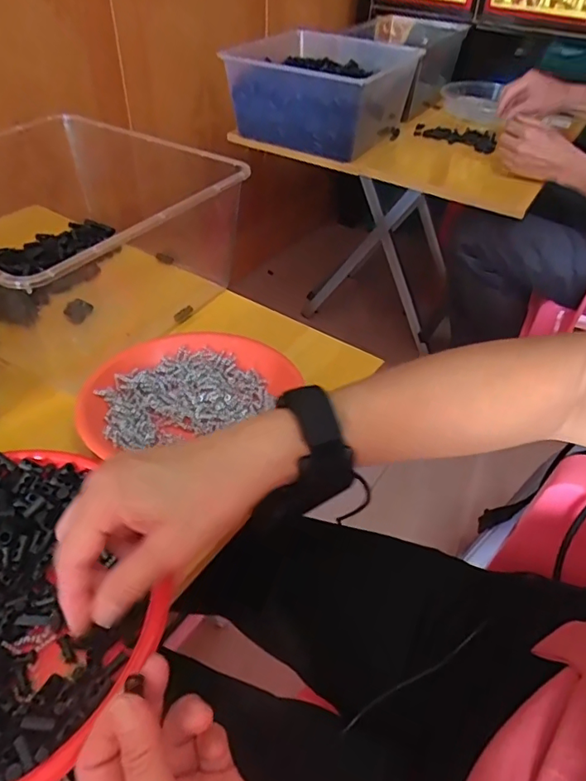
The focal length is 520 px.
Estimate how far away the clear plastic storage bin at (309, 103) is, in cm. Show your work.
Edges: (219, 53), (411, 88)
Real size ~ 38.0 cm
Apparent size = sqrt((411 - 219)**2 + (88 - 53)**2) = 195 px
Distance = focal length * real size / apparent size = 520 * 38.0 / 195 = 101.3 cm
